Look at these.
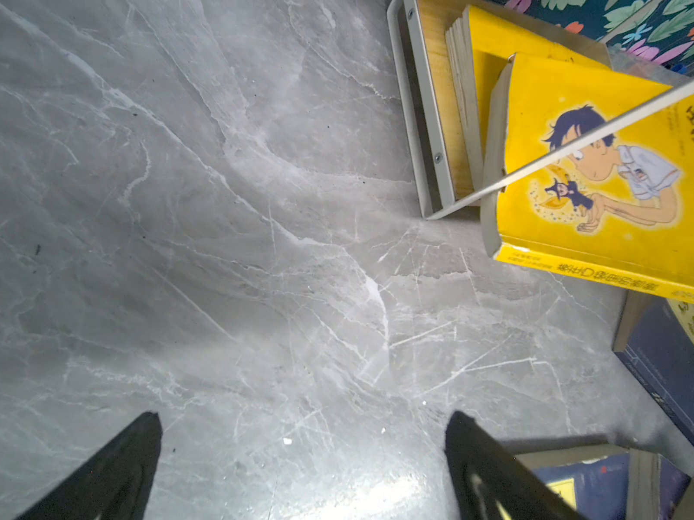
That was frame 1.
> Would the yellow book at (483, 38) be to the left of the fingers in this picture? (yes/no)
No.
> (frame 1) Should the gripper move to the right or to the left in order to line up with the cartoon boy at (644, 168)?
right
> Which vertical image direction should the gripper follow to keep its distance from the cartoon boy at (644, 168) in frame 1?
down
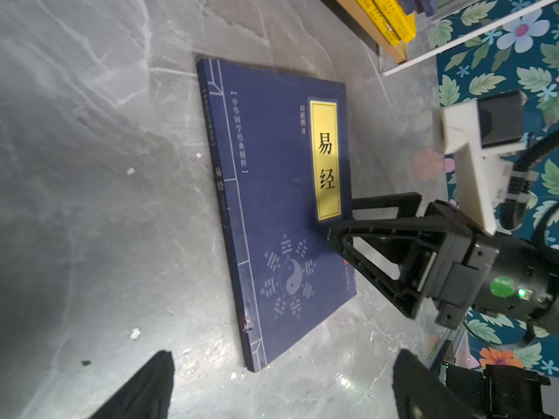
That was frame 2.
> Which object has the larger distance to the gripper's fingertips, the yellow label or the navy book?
yellow label
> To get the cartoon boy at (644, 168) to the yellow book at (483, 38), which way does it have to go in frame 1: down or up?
up
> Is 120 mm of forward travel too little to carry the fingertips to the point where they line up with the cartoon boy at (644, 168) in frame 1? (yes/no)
Yes.
